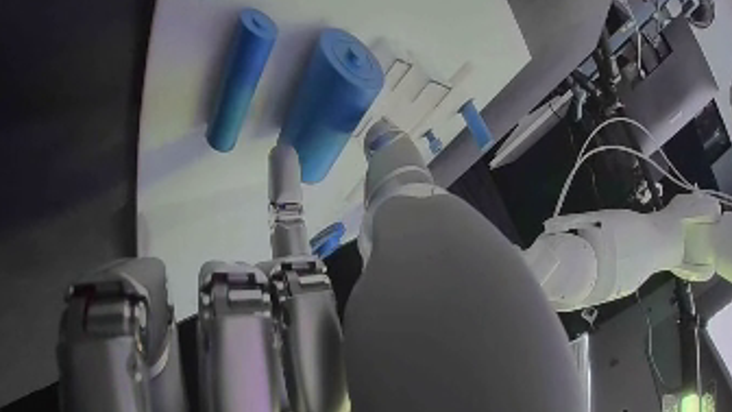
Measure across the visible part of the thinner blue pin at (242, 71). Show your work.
Actual size: about 4.8 cm
Endpoints: (217, 148), (262, 14)
Size in the image = sqrt((262 - 217)^2 + (148 - 14)^2) = 141 px
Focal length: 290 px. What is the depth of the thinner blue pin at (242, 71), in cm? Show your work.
Depth = focal length * actual size / size in the image = 290 * 4.8 / 141 = 9.9 cm
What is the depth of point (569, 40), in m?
0.340
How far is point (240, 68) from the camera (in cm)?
9.1
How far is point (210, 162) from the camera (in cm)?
14.1
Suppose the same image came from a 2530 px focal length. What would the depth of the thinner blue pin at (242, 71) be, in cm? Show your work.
Depth = focal length * actual size / size in the image = 2530 * 4.8 / 141 = 86.1 cm
